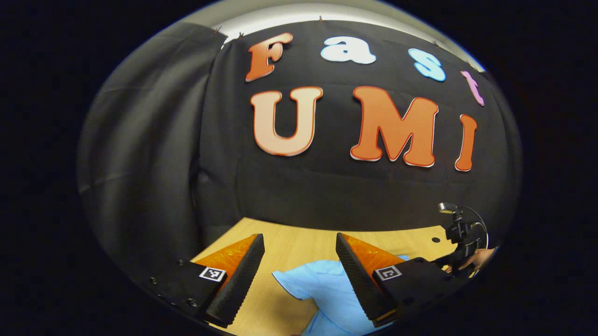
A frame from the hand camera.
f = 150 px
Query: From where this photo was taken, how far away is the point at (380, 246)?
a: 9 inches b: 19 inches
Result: b: 19 inches
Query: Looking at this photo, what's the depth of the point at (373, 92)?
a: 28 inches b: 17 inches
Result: b: 17 inches
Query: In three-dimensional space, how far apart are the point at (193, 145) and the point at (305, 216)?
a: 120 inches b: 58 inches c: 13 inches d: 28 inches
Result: d: 28 inches
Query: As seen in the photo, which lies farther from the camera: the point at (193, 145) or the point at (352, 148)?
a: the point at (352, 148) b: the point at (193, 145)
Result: b: the point at (193, 145)
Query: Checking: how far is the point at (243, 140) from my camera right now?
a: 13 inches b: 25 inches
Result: b: 25 inches
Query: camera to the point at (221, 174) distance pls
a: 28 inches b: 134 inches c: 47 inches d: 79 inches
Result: a: 28 inches
